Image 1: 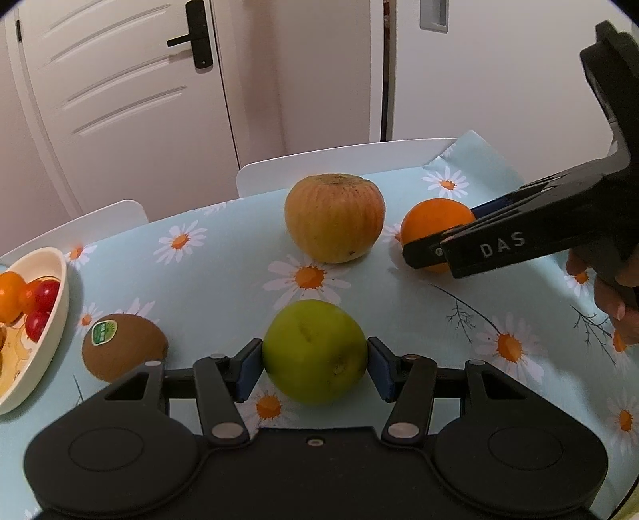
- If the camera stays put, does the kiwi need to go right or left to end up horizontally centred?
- right
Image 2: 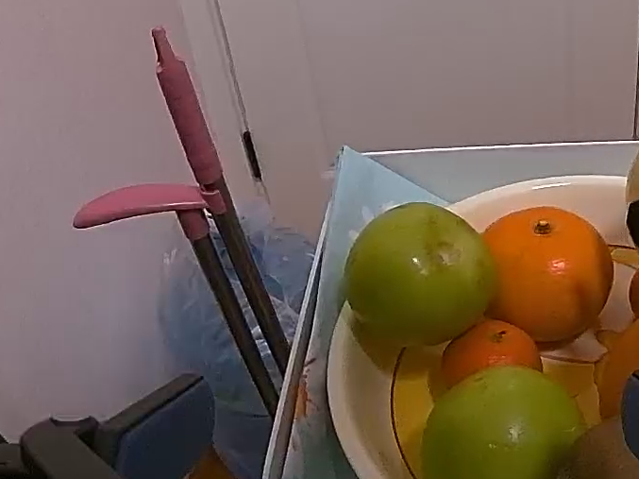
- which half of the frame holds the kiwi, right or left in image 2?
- right
